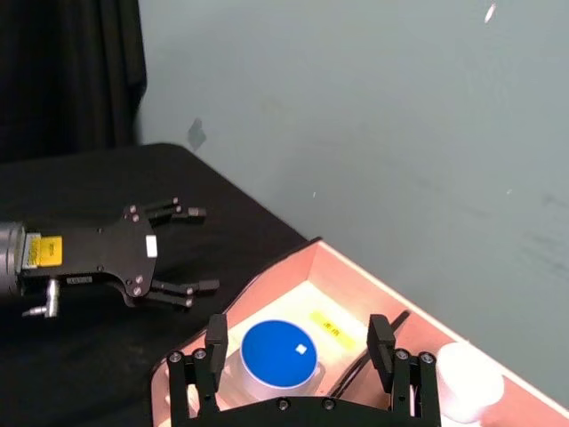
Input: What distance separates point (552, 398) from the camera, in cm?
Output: That's 39.2cm.
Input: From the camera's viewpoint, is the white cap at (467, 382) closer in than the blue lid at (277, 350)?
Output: yes
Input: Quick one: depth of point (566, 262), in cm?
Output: It's about 34.8cm away.
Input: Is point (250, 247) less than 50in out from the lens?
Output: yes
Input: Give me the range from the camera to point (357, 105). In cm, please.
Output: Around 46.5cm.
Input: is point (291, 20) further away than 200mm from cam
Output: yes
